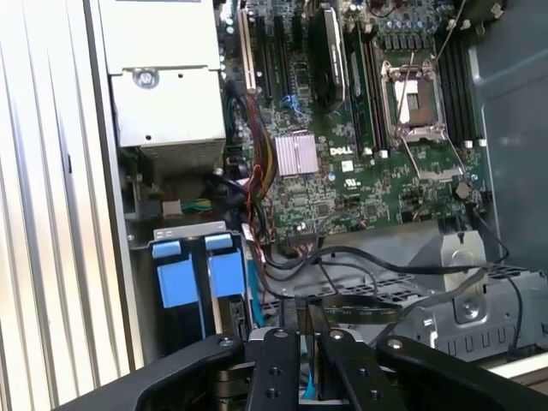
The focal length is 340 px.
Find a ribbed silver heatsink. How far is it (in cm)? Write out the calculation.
Position in the image: (296, 153)
Opposite edges: (293, 132), (299, 174)
Size in the image = sqrt((299 - 293)^2 + (174 - 132)^2) = 42 px
True size ≈ 4.5 cm
Depth = focal length * true size / size in the image = 340 * 4.5 / 42 = 36.4 cm
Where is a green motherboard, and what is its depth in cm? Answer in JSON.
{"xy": [342, 162], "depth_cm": 38.3}
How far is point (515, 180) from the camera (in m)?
0.400
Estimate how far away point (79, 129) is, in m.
0.347
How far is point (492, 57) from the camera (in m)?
0.401
